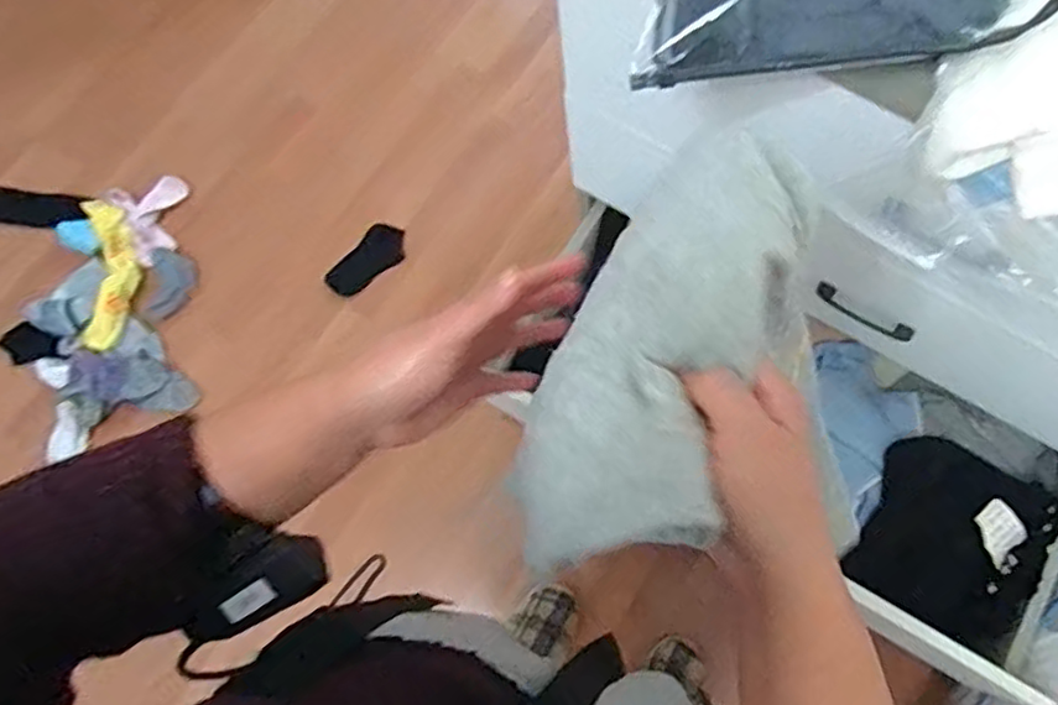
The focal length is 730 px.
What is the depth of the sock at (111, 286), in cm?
136.3
